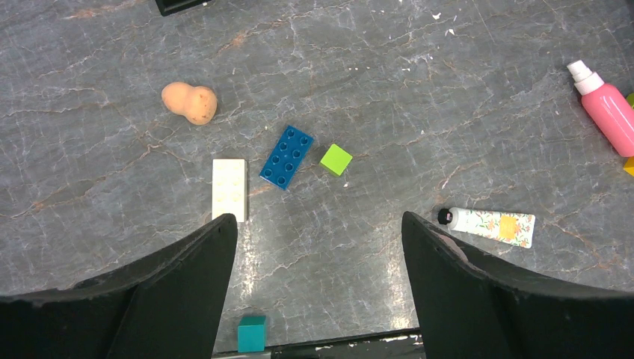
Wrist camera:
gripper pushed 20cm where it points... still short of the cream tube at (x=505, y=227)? no
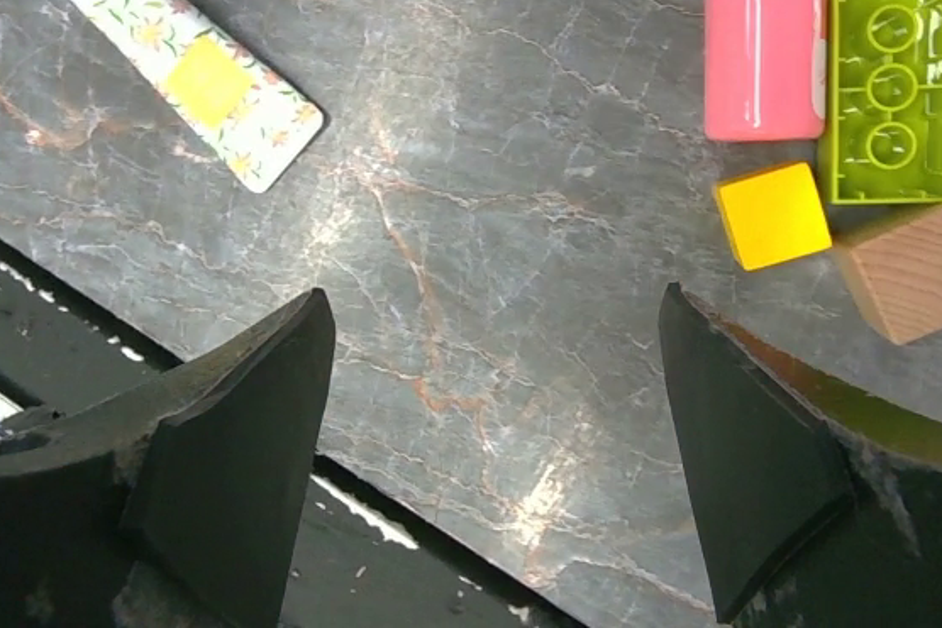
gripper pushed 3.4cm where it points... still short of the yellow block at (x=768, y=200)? yes
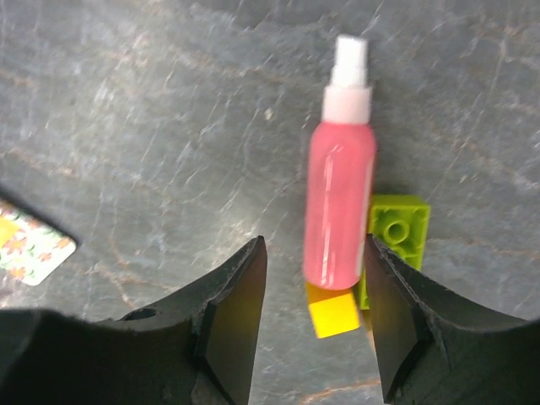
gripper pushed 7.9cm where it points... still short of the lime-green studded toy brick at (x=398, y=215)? no
